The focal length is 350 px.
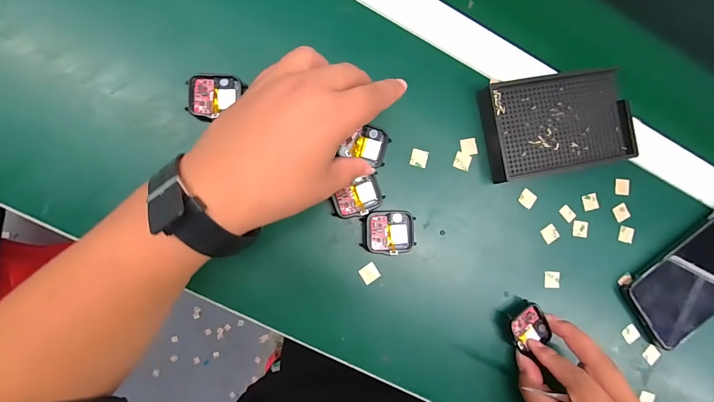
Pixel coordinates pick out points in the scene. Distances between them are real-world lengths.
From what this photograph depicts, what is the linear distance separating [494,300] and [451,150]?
5.90 inches

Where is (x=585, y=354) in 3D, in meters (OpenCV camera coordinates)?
(0.193, 0.130, 0.295)

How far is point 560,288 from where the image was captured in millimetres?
340

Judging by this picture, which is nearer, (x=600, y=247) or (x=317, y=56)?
(x=317, y=56)

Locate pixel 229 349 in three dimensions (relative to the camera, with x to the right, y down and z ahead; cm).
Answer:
(-36.4, 42.3, 99.4)

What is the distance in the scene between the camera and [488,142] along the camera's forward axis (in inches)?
13.17

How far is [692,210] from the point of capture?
0.36 meters

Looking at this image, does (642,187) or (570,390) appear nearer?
(570,390)

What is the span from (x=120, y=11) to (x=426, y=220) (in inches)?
12.87

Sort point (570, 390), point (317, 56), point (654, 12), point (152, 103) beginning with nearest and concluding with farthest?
point (317, 56), point (570, 390), point (152, 103), point (654, 12)

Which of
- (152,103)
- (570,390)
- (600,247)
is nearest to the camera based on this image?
(570,390)

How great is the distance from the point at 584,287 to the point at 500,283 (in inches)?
3.49

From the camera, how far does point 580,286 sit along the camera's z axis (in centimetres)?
34.5

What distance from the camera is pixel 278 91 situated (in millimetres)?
210

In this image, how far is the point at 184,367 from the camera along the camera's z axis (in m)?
0.94

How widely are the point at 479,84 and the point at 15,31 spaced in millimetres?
399

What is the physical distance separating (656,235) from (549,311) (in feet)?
0.45

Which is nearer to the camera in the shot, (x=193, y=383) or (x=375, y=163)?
(x=375, y=163)

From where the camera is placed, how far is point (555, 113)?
0.33 metres

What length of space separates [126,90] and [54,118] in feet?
0.19

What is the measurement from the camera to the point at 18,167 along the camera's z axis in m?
0.28

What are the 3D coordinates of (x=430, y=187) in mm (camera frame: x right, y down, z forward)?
(69, -13, 327)

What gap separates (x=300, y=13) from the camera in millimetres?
327
